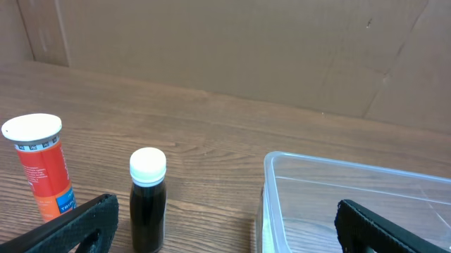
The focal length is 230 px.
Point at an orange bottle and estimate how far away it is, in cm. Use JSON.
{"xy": [42, 165], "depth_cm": 16.9}
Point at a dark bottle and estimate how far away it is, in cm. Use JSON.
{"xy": [146, 199], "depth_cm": 18.9}
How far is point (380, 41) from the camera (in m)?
0.522
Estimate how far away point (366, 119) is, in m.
0.628
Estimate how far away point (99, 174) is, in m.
0.311
